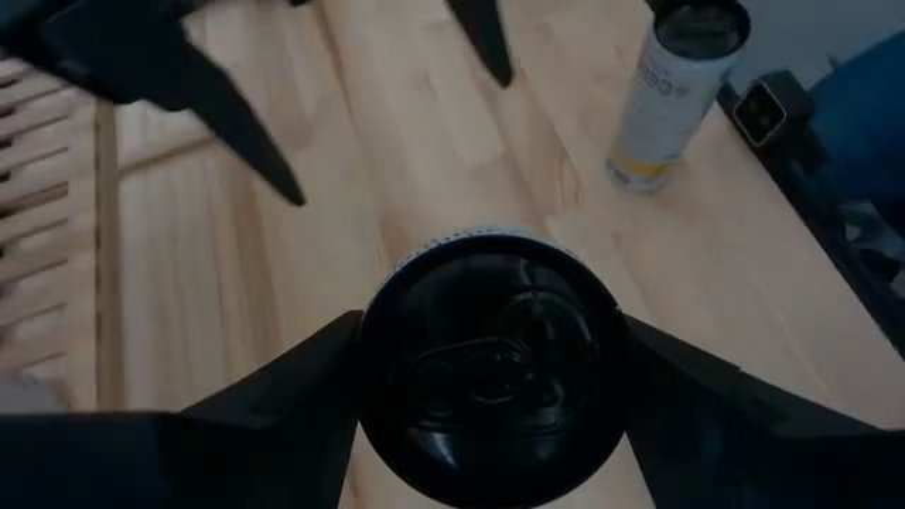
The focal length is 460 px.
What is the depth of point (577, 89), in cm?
46.0
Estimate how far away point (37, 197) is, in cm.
27.6
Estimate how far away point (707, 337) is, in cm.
35.9
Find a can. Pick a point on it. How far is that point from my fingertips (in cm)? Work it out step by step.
Where the fingertips would meet: pixel (498, 339), depth ≈ 11.0 cm
Can: pixel (699, 33), depth ≈ 27.0 cm
Ahead = object depth - fingertip depth = 27.0 - 11.0 = 16.0 cm
Right of the fingertips ≈ 13.5 cm
Down from the fingertips ≈ -15.3 cm
Distance = sqrt(ahead^2 + right^2 + down^2) = sqrt(16.0^2 + 13.5^2 + (-15.3)^2) = 25.9 cm
